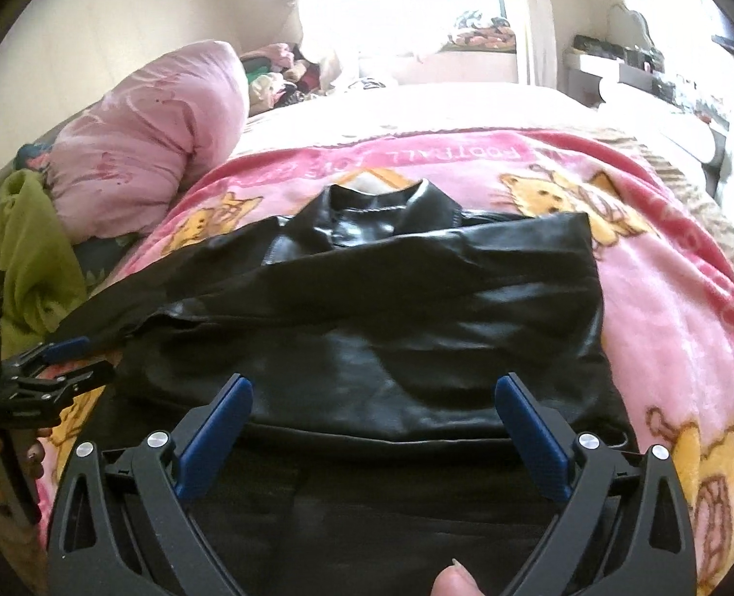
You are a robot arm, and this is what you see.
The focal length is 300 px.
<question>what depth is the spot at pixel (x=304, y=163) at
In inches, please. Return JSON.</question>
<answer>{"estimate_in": 22.1}</answer>
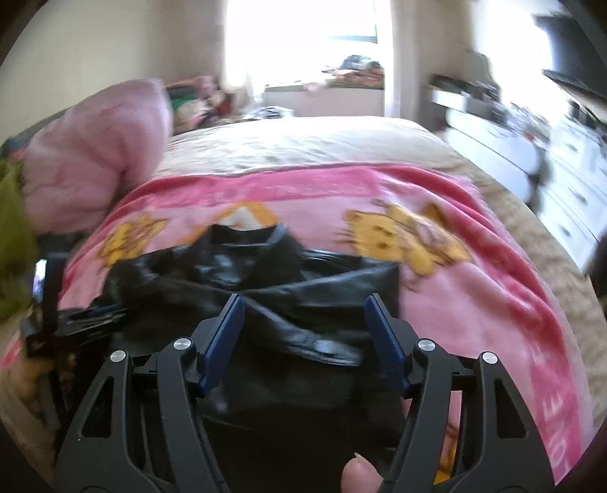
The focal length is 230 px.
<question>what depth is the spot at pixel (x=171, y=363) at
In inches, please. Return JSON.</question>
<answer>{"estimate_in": 2.5}</answer>
